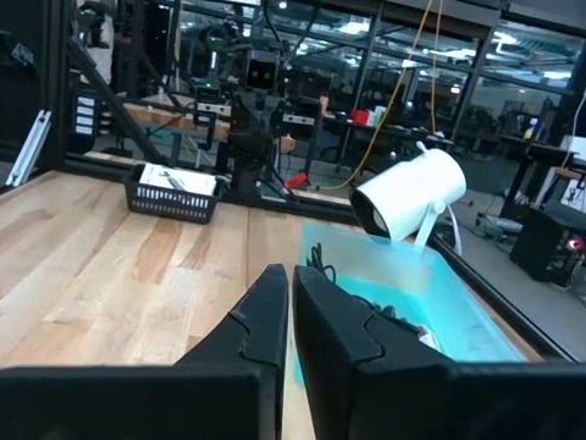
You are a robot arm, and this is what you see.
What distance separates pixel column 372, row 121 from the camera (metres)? 3.822 m
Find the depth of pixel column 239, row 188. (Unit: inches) 29.8 in
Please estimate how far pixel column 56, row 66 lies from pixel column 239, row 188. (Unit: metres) 0.381 m
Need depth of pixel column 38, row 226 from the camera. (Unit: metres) 0.486 m
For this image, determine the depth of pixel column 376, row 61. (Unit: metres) 3.965 m
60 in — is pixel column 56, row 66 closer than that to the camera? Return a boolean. true
